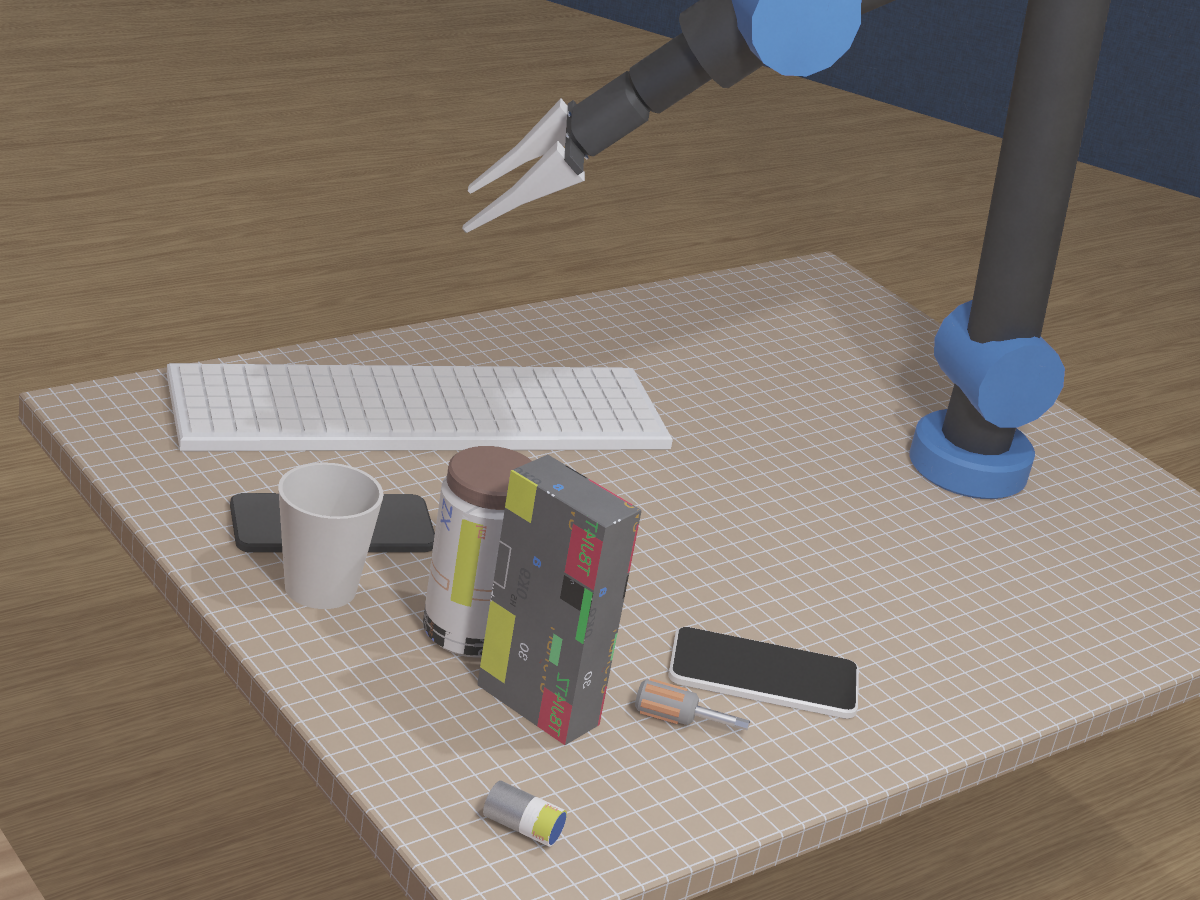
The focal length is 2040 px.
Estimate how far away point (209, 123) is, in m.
3.903
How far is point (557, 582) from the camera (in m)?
1.400
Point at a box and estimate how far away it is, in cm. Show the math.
Pixel: (557, 597)
Edges: (493, 587), (621, 612)
Size in pixels = √((621 − 493)² + (612 − 587)²) = 130 px
True size ≈ 9.6 cm
Distance = focal length × true size ÷ size in pixels = 2040 × 9.6 ÷ 130 = 150.6 cm
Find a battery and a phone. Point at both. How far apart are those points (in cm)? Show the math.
Battery: pixel (525, 813), depth ≈ 134.4 cm
Phone: pixel (765, 672), depth ≈ 154.7 cm
Gap in the image plane ≈ 18.8 cm
Depth gap = 154.7 − 134.4 = 20.3 cm
Straight-line distance = √(gap in the image plane² + depth gap²) = √(18.8² + 20.3²) = 27.7 cm
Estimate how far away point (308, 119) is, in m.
3.997
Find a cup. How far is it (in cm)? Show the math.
Pixel: (322, 541)
Edges: (330, 463), (330, 608)
Size in pixels = 608 − 463 = 145 px
True size ≈ 11.0 cm
Distance = focal length × true size ÷ size in pixels = 2040 × 11.0 ÷ 145 = 154.8 cm
